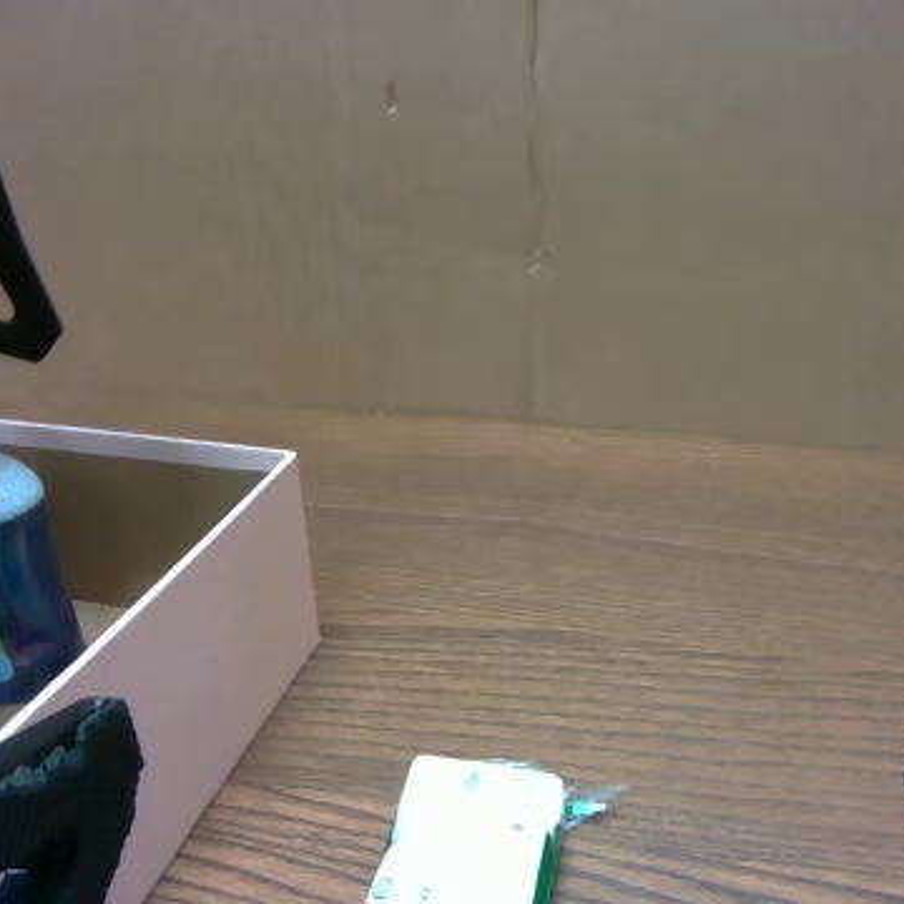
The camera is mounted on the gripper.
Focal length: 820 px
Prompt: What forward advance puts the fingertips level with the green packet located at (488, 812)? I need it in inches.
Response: Approx. 5.2 in.

